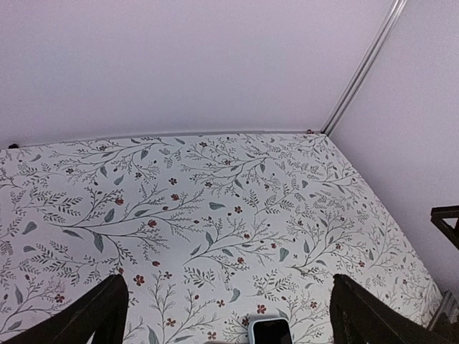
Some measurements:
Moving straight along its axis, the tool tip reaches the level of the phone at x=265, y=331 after 0.108 m.
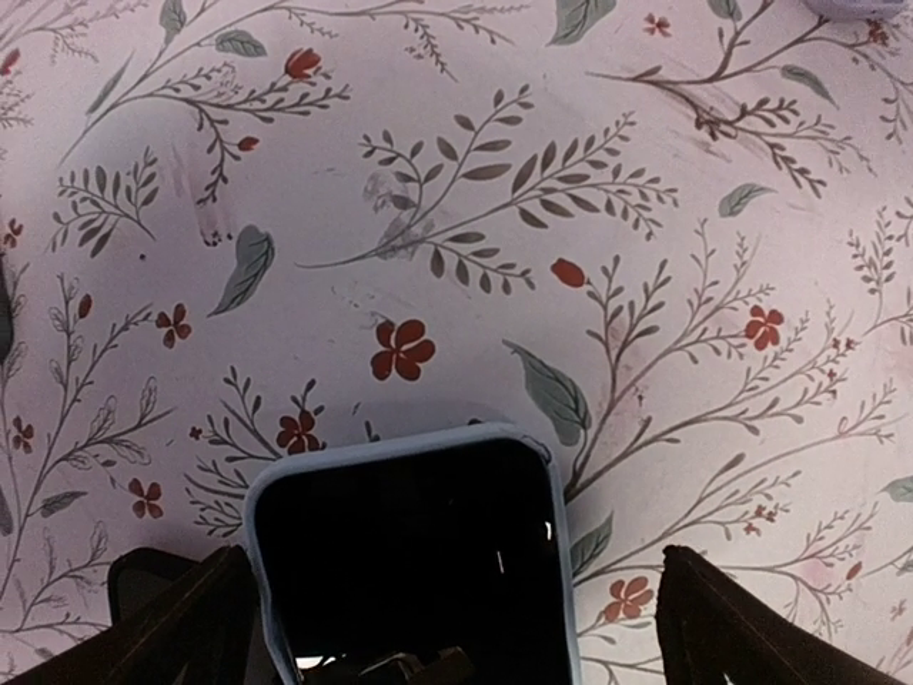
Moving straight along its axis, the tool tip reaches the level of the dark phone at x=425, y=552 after 0.010 m.
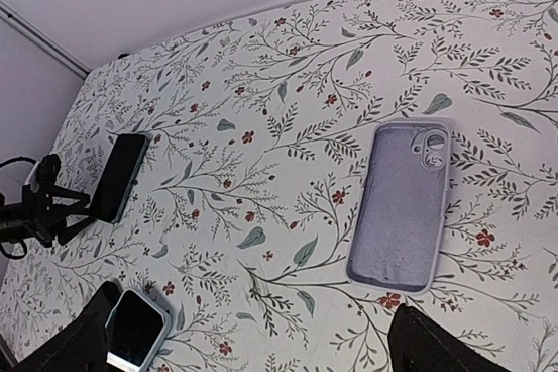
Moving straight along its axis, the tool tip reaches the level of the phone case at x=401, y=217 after 0.155 m.
